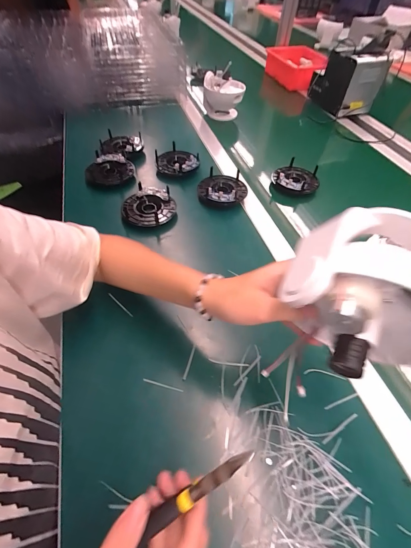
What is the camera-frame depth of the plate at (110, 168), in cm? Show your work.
Opposite edges: (84, 173), (135, 167)
Real size across the line of sight ~ 10.9 cm
Apparent size = sqrt((135 - 84)**2 + (173 - 167)**2) = 51 px
Focal length ~ 270 px
Distance from the camera = focal length * real size / apparent size = 270 * 10.9 / 51 = 57.7 cm
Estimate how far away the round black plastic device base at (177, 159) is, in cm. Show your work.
Opposite edges: (155, 159), (199, 159)
Real size across the line of sight ~ 10.4 cm
Apparent size = 199 - 155 = 44 px
Distance from the camera = focal length * real size / apparent size = 270 * 10.4 / 44 = 63.8 cm
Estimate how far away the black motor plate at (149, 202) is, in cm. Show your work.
Opposite edges: (121, 206), (176, 206)
Real size across the line of sight ~ 10.5 cm
Apparent size = 176 - 121 = 55 px
Distance from the camera = focal length * real size / apparent size = 270 * 10.5 / 55 = 51.5 cm
